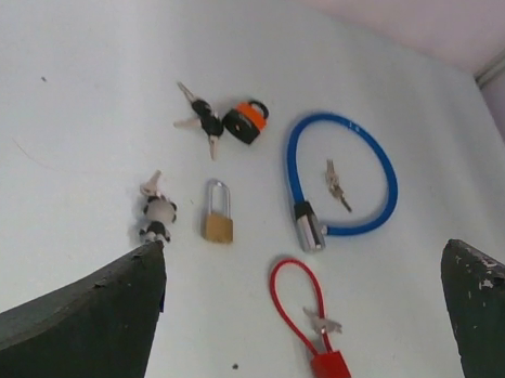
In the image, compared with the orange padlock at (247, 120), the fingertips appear lower.
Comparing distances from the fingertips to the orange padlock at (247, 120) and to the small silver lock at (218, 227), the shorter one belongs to the small silver lock.
